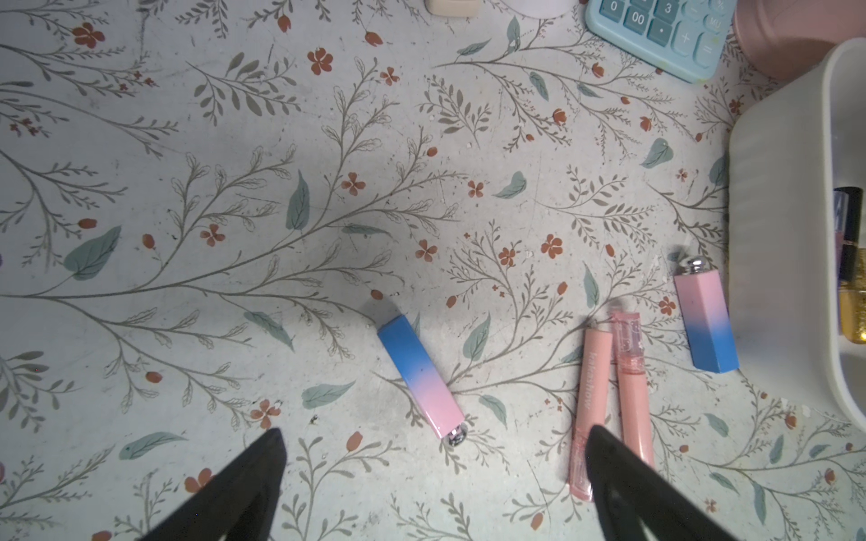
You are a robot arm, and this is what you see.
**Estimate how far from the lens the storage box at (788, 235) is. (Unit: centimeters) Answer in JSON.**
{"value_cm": 20.1}

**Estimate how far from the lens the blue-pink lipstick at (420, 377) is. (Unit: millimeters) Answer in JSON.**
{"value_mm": 174}

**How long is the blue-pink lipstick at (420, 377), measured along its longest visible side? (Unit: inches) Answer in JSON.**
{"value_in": 3.2}

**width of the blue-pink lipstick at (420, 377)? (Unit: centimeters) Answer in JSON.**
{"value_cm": 1.9}

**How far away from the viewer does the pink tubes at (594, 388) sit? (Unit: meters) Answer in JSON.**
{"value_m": 0.201}

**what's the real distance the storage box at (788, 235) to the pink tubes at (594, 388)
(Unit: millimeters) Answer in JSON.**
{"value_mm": 160}

